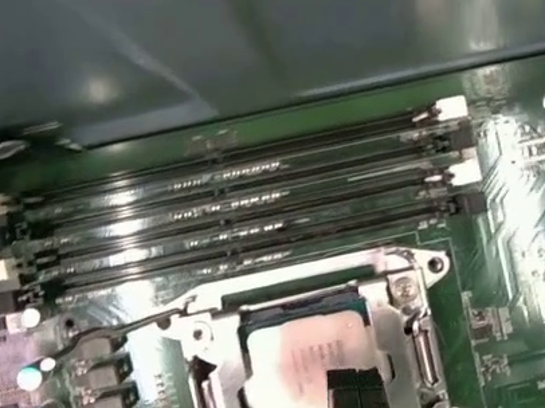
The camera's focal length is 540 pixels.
Is the cpu at 301,356 more remote from the camera than the case wall at 301,16?
Options: Yes | No
-> Yes
Is the spot at 412,187 more remote from the camera than the spot at 329,23?
Options: No | Yes
-> Yes
Is the spot at 427,185 more remote from the camera than the spot at 67,114?
Options: No | Yes
-> Yes
How far is the spot at 222,122 from me, looking through this camera?
Options: 18 centimetres | 5 centimetres | 10 centimetres | 3 centimetres
-> 18 centimetres
How far are the cpu at 301,356 and the case wall at 301,16 from each other?
Options: 18 centimetres | 11 centimetres | 30 centimetres
-> 11 centimetres
Estimate, in the real 3D scene, the distance from the spot at 222,122 to the spot at 427,185.
Options: 7 centimetres | 16 centimetres
-> 7 centimetres
distance camera the spot at 275,367
Options: 18 centimetres | 11 centimetres | 29 centimetres
-> 18 centimetres
